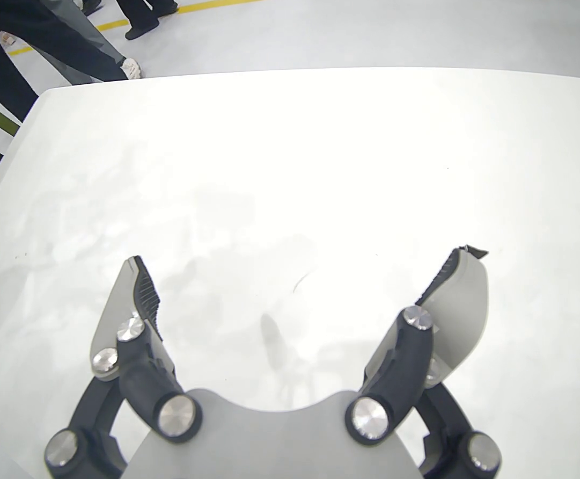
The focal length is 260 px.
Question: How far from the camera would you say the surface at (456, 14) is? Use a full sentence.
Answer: Measured from the camera, the surface at (456, 14) is 111.8 centimetres away.

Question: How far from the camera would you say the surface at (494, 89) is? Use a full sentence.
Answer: Measured from the camera, the surface at (494, 89) is 28.7 centimetres away.

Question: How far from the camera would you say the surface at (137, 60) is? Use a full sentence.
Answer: Measured from the camera, the surface at (137, 60) is 153.6 centimetres away.

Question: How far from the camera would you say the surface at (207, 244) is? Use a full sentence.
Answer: Measured from the camera, the surface at (207, 244) is 30.5 centimetres away.

